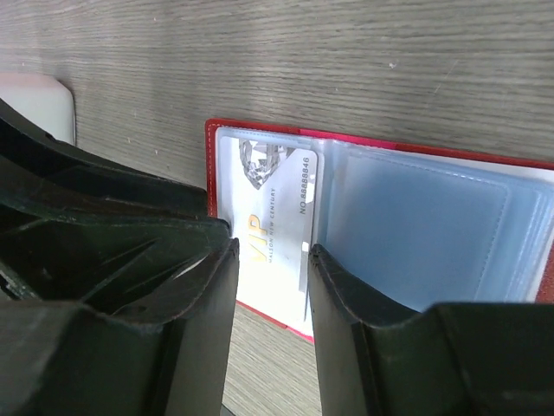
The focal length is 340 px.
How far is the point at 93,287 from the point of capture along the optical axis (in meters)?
0.136

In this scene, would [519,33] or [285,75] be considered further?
[285,75]

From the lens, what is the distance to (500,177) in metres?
0.101

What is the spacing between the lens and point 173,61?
7.48 inches

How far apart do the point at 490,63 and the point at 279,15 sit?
0.274 ft

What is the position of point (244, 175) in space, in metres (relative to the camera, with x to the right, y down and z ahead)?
(-0.016, -0.016, 0.164)

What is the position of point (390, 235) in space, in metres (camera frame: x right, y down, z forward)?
(0.042, 0.010, 0.126)

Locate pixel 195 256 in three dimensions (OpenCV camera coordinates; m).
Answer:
(-0.041, 0.024, 0.167)

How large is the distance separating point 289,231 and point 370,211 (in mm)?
40

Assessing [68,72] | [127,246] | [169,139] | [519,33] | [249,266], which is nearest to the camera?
[519,33]

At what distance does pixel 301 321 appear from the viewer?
0.165m

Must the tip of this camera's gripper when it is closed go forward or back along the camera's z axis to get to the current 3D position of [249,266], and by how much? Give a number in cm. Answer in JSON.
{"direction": "forward", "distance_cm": 2.8}

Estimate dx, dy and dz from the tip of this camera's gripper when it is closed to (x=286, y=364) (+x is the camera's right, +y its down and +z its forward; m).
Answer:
(0.008, 0.070, 0.040)

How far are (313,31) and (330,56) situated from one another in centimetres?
1.2

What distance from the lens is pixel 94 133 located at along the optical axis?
0.273m

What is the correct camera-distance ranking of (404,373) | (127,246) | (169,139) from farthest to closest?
1. (169,139)
2. (127,246)
3. (404,373)

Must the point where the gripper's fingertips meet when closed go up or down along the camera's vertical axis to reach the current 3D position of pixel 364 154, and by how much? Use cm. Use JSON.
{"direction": "up", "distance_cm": 3.8}

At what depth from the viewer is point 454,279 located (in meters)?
0.114

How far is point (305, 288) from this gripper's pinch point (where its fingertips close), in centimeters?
2.6

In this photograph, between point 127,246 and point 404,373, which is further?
point 127,246

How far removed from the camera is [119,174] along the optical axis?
156mm

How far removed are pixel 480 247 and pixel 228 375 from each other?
0.189 meters

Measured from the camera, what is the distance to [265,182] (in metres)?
0.157

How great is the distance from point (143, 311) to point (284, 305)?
0.347 feet

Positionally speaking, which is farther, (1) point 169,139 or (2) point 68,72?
(2) point 68,72

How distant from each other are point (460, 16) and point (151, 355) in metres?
0.120

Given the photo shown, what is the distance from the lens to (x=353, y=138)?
0.131 m
